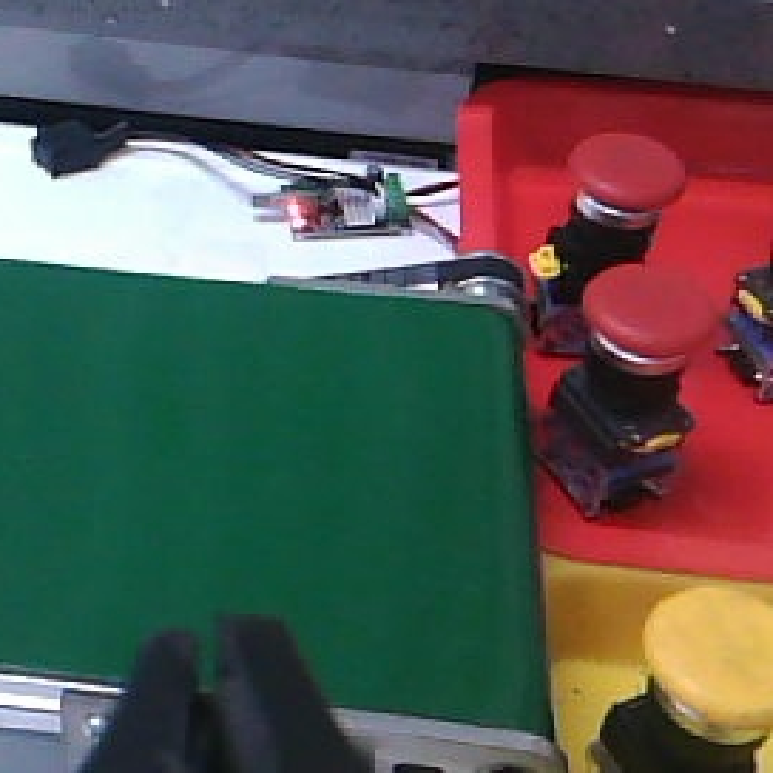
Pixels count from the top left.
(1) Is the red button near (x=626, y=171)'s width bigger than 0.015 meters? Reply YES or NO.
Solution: YES.
